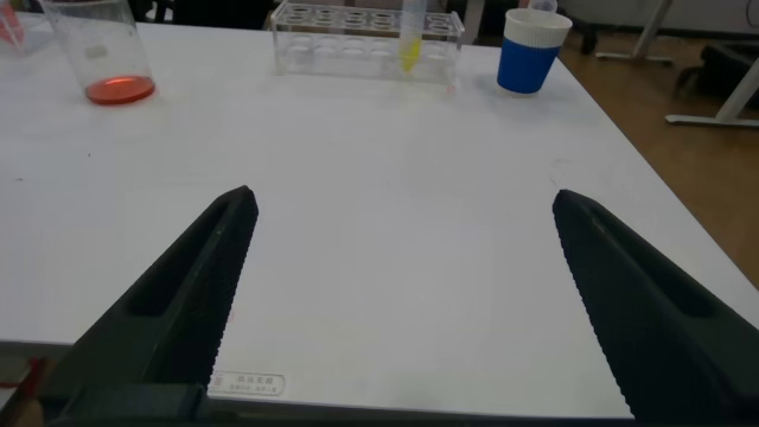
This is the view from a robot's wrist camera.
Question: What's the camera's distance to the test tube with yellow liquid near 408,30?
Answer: It's about 48.5cm away.

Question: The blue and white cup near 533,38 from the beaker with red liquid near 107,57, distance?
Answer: Around 46.7cm.

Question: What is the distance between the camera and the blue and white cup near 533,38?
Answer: Its depth is about 44.8cm.

